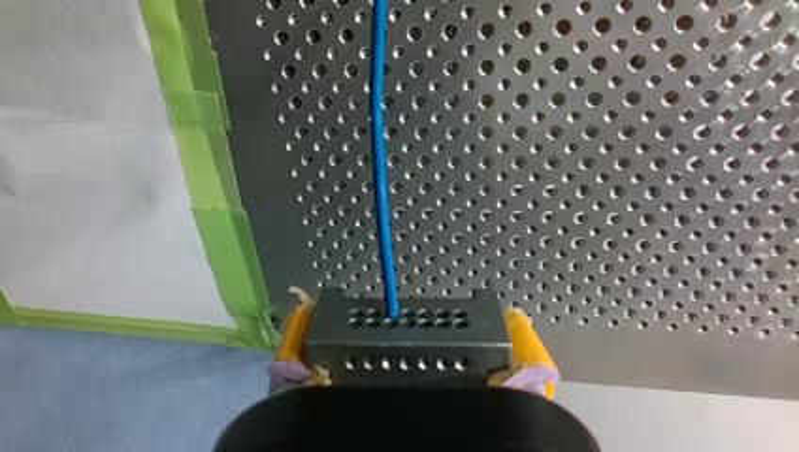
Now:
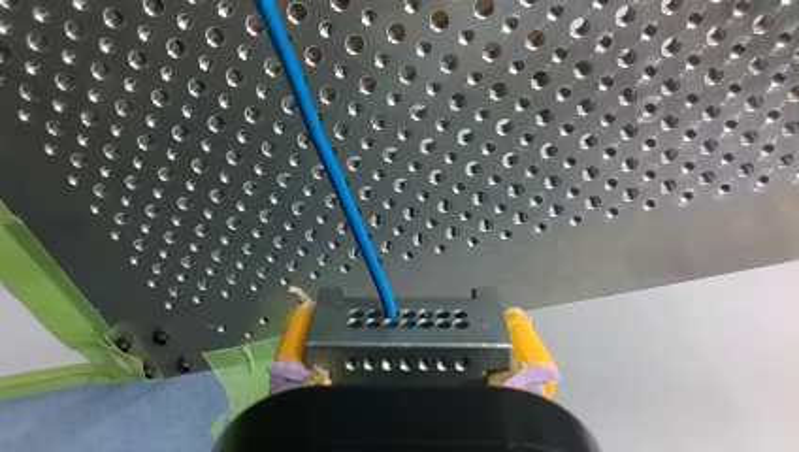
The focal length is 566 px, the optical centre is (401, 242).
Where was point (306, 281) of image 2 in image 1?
hidden
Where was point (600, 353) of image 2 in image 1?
[651, 433]
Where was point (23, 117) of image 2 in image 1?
[287, 149]
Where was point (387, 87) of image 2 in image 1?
[562, 197]
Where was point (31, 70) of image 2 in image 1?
[310, 121]
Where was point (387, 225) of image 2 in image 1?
[520, 290]
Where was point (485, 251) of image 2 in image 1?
[589, 330]
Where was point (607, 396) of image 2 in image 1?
out of view
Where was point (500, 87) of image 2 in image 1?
[646, 218]
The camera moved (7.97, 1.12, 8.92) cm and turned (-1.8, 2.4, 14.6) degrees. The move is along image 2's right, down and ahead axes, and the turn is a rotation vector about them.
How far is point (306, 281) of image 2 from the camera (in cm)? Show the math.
Same point in image 1: hidden, so can't triangulate
Depth by eye ≈ 34.4 cm
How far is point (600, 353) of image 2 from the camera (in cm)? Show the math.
Same point in image 1: (651, 433)
Lens distortion: small
Without the rotation = (651, 433) rotated by (1.8, -2.4, -14.6) degrees = (658, 346)
Parallax in x = 658 - 600 = 58 px
Pixels from centre = 658 - 401 = 257 px
Depth = (focal length · move right - pixels from centre · move ahead) / parallax = (566 · 7.97 - 257 · 8.92) / 58 = (4511.02 - 2292.44) / 58 = 2218.58 / 58 = 38.3 cm
